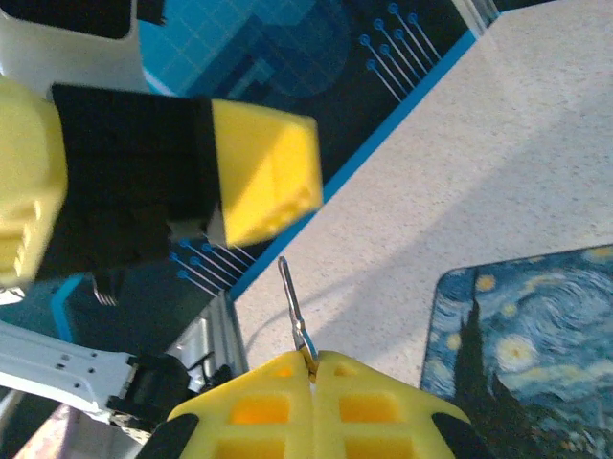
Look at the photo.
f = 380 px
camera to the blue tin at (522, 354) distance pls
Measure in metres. 0.22 m
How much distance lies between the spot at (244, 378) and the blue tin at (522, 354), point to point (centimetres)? 20 cm
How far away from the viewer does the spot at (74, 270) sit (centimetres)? 13 cm
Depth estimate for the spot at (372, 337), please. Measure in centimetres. 41 cm
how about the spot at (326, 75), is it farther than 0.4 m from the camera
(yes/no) yes
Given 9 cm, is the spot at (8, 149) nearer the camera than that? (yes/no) yes
